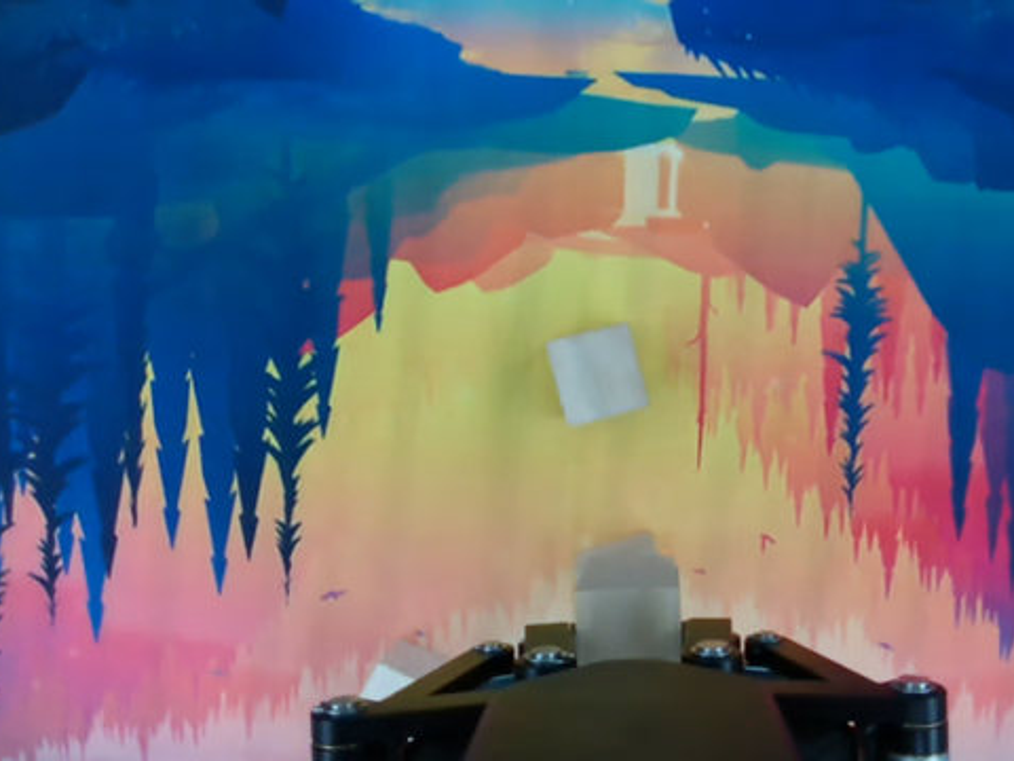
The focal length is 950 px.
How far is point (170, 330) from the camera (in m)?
0.346
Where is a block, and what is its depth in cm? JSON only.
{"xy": [596, 370], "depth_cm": 32.7}
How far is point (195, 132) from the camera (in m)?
0.342
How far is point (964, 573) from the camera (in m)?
0.367
